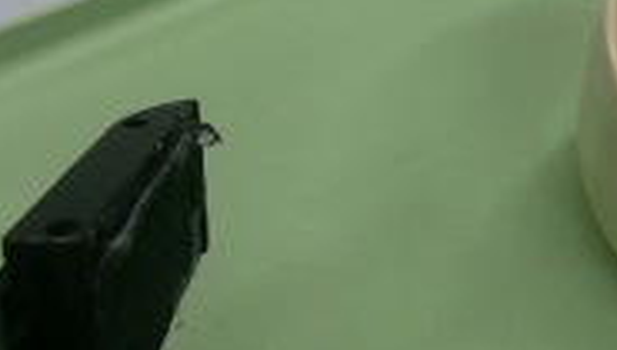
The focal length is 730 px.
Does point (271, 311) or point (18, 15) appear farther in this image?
point (18, 15)

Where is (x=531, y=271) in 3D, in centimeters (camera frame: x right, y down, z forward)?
(6.1, 2.6, 19.5)

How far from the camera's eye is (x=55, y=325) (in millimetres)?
73

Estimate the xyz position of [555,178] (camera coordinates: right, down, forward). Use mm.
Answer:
(74, 1, 210)

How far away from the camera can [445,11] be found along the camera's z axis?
0.240 metres

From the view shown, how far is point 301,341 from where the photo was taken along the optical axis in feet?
0.595

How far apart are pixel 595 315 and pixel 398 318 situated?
0.053m

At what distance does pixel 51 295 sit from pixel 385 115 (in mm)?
155

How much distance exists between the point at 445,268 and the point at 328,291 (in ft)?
0.105

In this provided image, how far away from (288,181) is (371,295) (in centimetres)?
3.9

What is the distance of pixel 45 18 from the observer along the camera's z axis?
214 mm

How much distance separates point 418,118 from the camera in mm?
217

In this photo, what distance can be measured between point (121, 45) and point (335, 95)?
66mm

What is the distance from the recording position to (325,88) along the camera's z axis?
0.721 ft

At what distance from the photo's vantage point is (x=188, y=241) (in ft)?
0.318

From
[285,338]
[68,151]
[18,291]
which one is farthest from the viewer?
[68,151]

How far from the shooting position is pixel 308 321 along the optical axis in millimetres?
184

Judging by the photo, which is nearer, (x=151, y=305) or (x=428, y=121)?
(x=151, y=305)

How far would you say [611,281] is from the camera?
0.640 ft

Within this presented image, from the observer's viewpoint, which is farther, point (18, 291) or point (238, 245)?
point (238, 245)

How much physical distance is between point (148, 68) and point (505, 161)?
109mm

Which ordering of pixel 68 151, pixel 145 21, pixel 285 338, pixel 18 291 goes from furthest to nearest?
pixel 145 21 → pixel 68 151 → pixel 285 338 → pixel 18 291

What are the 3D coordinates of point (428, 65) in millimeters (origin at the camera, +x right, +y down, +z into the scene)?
(39, -35, 228)
